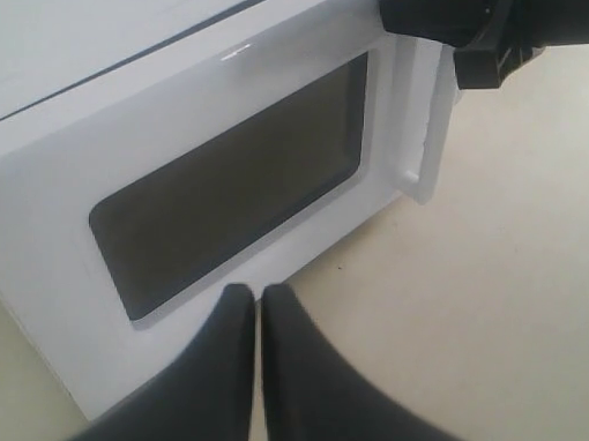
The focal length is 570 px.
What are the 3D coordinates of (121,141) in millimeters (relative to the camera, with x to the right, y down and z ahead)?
(-87, -40, 281)

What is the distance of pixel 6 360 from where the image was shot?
0.473 meters

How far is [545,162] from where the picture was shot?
0.602 metres

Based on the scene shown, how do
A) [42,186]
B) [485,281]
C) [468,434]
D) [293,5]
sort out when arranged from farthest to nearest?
[485,281], [468,434], [293,5], [42,186]

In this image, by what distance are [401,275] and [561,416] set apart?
0.157 m

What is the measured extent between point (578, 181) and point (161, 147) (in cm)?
44.8

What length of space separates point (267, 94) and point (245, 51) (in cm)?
3.8

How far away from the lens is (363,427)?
64mm

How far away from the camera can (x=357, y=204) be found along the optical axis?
1.649 feet

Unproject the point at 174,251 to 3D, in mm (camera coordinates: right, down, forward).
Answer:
(-79, 20, 373)

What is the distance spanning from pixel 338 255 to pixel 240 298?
0.428 m

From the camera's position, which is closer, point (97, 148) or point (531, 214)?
point (97, 148)

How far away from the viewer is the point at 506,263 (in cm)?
51.6

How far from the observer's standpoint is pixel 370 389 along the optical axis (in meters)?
0.074

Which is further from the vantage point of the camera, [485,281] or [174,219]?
[485,281]

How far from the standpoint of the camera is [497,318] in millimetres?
480

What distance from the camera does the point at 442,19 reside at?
1.081 ft

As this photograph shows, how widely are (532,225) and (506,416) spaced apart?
0.635ft

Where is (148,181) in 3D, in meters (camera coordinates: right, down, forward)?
(-0.082, -0.022, 0.314)

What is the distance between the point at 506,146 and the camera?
0.622 meters

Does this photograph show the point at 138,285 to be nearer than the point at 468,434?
Yes

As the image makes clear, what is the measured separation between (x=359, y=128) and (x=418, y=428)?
392 mm

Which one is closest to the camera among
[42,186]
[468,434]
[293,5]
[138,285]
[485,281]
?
[42,186]
